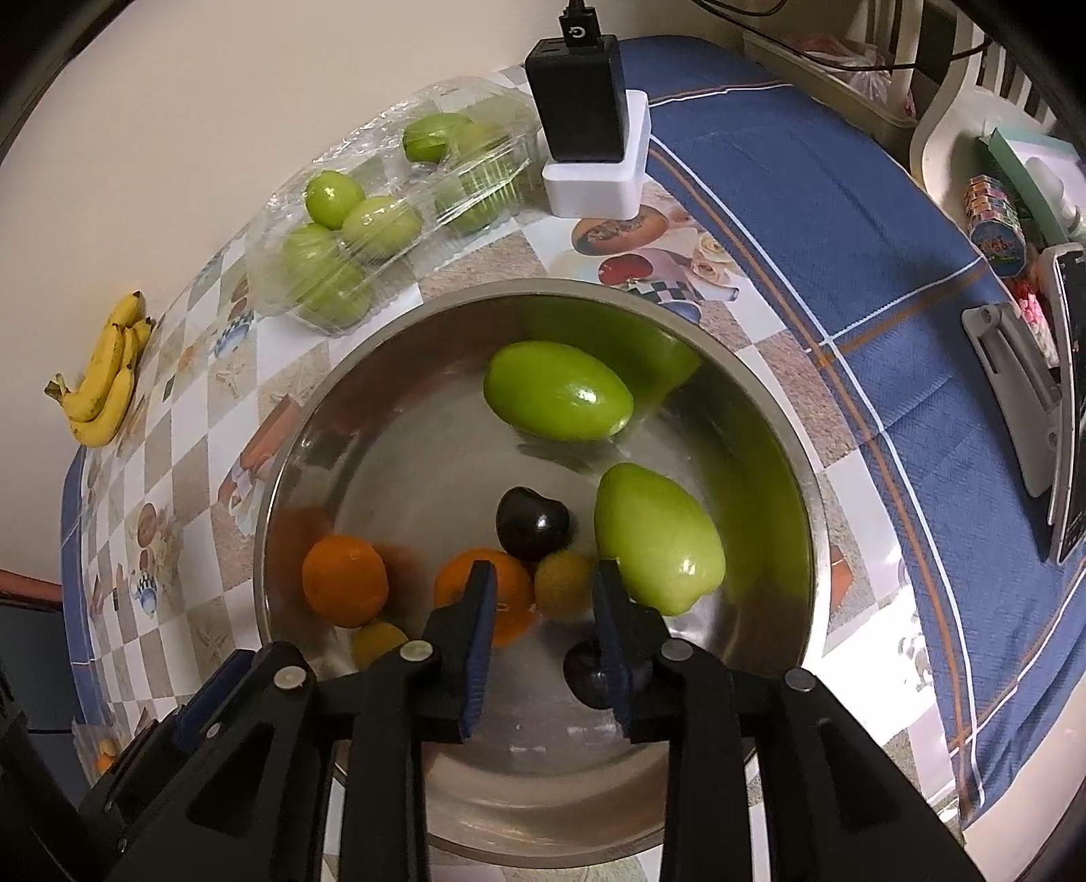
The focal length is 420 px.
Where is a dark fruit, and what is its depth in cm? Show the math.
Location: (533, 525)
Opposite edges: (496, 512), (569, 543)
Apparent size = √((569 − 496)² + (543 − 512)²) = 79 px
Actual size ≈ 2.9 cm
Distance = focal length × actual size / apparent size = 420 × 2.9 / 79 = 15.4 cm
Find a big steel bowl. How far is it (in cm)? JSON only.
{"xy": [401, 457], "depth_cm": 18.9}
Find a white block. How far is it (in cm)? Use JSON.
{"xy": [605, 191], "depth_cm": 17.8}
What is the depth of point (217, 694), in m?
0.11
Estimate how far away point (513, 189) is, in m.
0.19
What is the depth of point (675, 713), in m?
0.07
